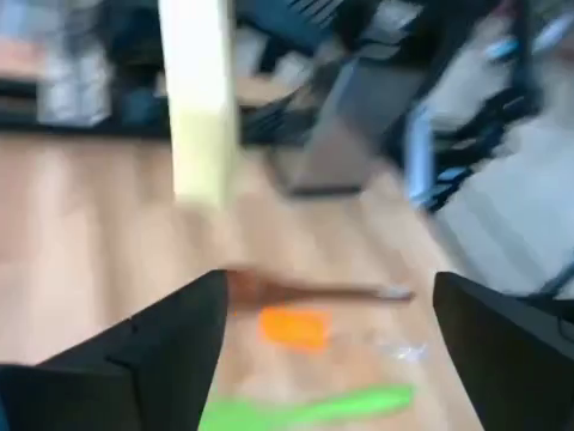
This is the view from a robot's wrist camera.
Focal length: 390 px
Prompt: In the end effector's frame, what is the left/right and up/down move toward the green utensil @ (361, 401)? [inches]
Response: right by 2, down by 8

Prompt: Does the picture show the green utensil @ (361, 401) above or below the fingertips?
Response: below

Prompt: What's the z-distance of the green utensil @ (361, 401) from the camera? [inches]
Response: 13

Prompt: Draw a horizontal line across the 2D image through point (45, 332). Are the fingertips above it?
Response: yes

